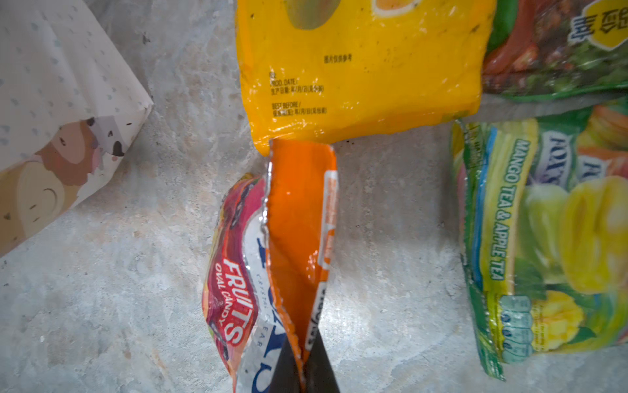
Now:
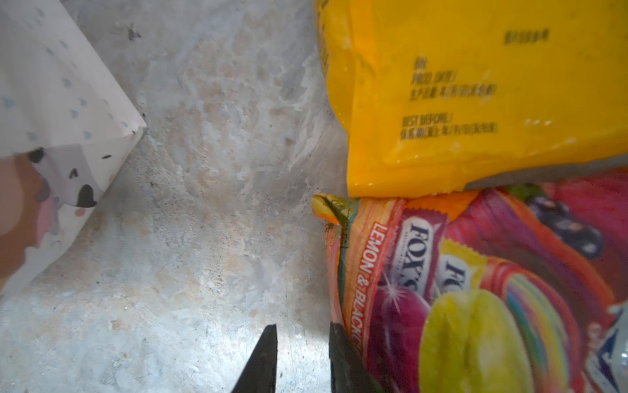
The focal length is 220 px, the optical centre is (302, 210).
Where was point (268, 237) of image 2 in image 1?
[226, 181]
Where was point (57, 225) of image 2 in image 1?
[102, 164]
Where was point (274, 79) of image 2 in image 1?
[232, 73]
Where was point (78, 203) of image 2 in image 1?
[113, 153]
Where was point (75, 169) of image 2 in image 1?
[111, 131]
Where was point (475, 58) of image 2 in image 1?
[306, 71]
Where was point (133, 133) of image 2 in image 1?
[145, 109]
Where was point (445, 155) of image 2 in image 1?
[299, 126]
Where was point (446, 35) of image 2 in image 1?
[286, 60]
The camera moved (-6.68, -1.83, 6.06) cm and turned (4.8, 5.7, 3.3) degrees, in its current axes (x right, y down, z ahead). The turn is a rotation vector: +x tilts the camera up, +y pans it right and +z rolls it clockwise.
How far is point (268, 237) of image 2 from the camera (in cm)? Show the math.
Same point in image 1: (226, 181)
Lens distortion: small
With the camera's turn undone = (226, 181) rotated by (-4.8, -5.7, -3.3) degrees = (200, 204)
Disparity in x = 200 − 268 = -68 px
Pixels from centre = 200 − 302 = -102 px
Depth = (focal length × move right − pixels from centre × move ahead) / disparity = (220 × (-6.68) − (-102) × 6.06) / (-68) = (-1469.6 − (-618.12)) / (-68) = -851.48 / (-68) = 12.5 cm
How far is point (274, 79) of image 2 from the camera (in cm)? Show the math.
Same point in image 1: (232, 73)
Lens distortion: small, but non-square pixels can throw off triangulation
Estimated depth ≈ 12.5 cm
